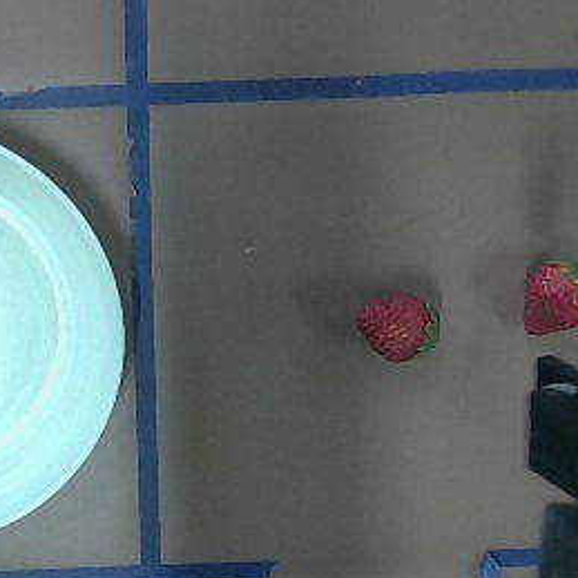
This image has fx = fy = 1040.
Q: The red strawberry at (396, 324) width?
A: approximately 1.3 in
